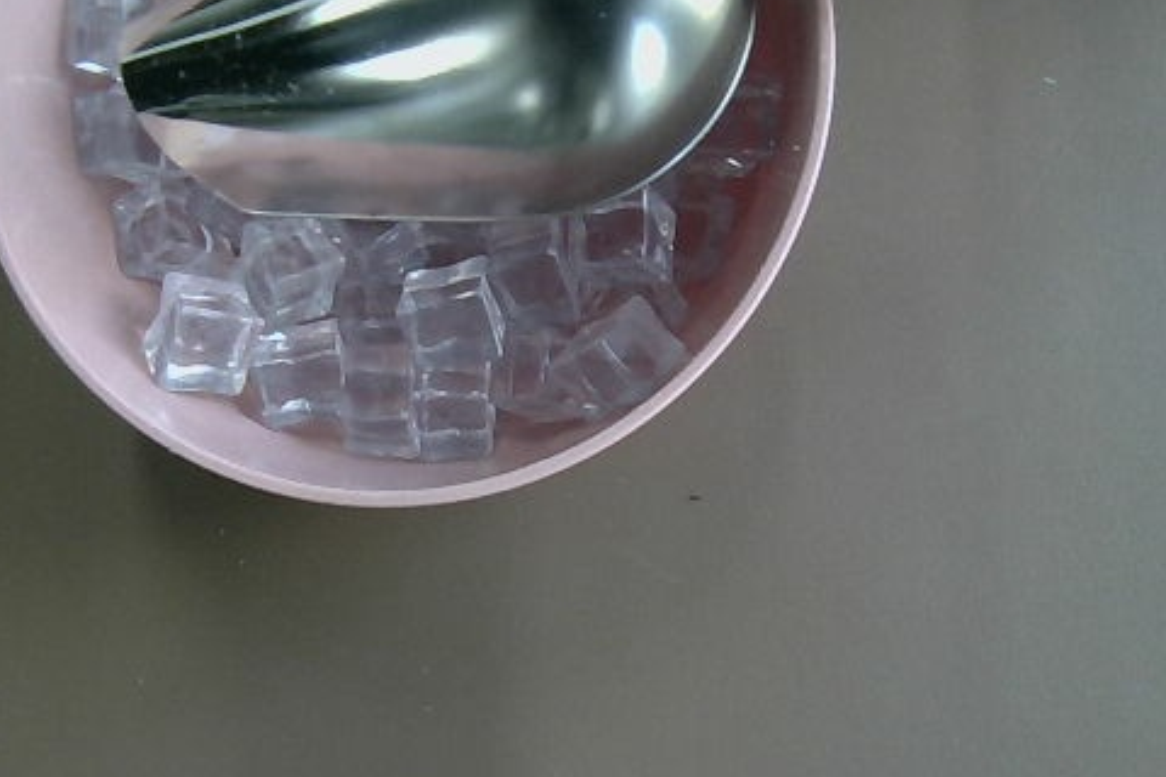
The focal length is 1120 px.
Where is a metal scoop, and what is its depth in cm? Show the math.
Pixel: (433, 100)
Edge pixels: (132, 99), (727, 99)
Size in the image = 727 - 132 = 595 px
Real size: about 14.5 cm
Distance from the camera = focal length * real size / size in the image = 1120 * 14.5 / 595 = 27.3 cm
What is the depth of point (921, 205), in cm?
34.5
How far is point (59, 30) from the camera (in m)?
0.284
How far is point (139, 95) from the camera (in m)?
0.276
